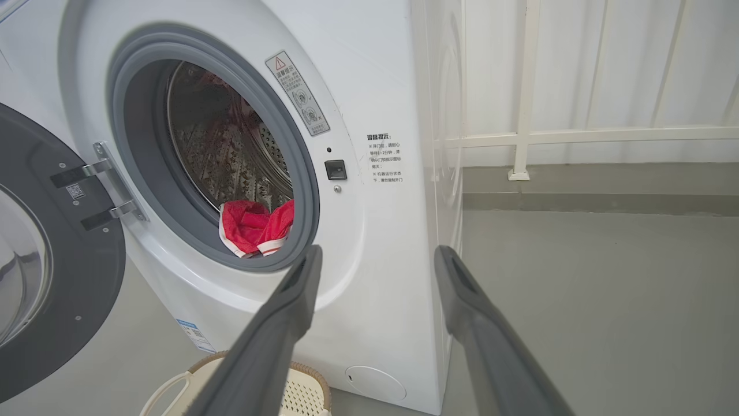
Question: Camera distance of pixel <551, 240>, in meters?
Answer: The depth is 0.812 m.

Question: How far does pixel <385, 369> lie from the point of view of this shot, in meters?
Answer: Roughly 0.418 m.

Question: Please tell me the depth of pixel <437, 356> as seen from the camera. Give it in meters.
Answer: About 0.373 m.

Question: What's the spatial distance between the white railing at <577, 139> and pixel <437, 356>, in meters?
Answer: It's about 0.869 m.

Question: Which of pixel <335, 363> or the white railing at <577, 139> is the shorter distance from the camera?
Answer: Pixel <335, 363>, by the look of it.

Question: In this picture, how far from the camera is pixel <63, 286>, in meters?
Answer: The camera is 0.397 m from pixel <63, 286>.

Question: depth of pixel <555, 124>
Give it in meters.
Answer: About 0.892 m from the camera.

